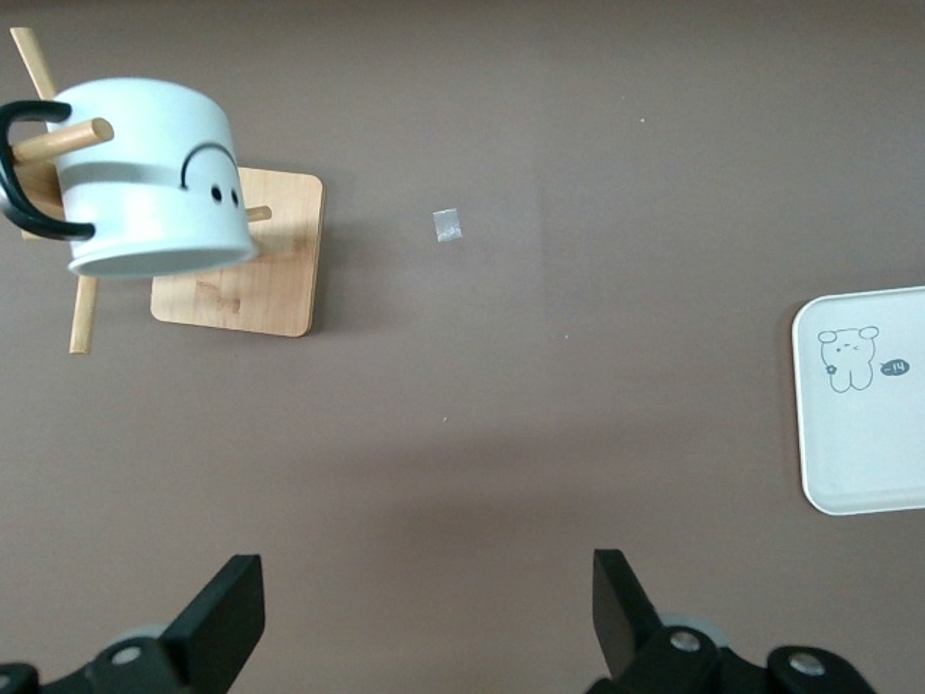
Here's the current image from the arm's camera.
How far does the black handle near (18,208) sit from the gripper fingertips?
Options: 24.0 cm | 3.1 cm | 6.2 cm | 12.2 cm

24.0 cm

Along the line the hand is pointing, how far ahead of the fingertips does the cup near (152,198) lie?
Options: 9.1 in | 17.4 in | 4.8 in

4.8 in

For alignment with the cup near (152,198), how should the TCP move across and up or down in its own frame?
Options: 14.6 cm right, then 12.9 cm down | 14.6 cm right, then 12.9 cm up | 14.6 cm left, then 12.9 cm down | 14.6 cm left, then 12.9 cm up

14.6 cm left, then 12.9 cm up

